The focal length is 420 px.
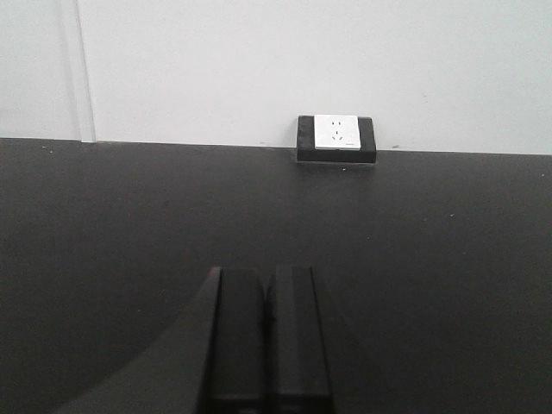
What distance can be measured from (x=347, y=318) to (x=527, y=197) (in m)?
0.443

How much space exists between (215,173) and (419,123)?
0.430 meters

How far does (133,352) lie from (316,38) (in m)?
0.651

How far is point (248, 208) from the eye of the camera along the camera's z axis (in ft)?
1.977

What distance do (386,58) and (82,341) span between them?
705 mm

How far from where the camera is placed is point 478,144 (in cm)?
86.9

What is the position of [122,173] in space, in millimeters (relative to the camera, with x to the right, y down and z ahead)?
(-243, -25, 714)

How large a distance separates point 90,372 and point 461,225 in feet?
1.550

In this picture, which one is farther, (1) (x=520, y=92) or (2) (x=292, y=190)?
(1) (x=520, y=92)

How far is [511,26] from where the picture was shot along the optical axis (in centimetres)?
78.0

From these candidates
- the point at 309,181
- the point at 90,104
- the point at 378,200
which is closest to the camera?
the point at 378,200

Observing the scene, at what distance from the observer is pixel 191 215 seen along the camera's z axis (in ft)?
1.890

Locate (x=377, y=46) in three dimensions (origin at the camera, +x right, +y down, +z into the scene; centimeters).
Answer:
(20.8, -26.8, 80.4)

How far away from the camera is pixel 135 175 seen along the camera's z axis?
0.707 metres

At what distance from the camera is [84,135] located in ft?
2.904

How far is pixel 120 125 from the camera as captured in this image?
2.889 ft

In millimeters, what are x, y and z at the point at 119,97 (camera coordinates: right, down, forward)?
(-298, -183, 860)

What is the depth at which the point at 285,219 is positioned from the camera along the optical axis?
1.880 ft

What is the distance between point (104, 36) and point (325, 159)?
48.2cm

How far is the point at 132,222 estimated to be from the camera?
549mm

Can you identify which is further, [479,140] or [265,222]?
[479,140]

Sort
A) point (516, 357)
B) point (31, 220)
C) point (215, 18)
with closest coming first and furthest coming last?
point (516, 357), point (31, 220), point (215, 18)
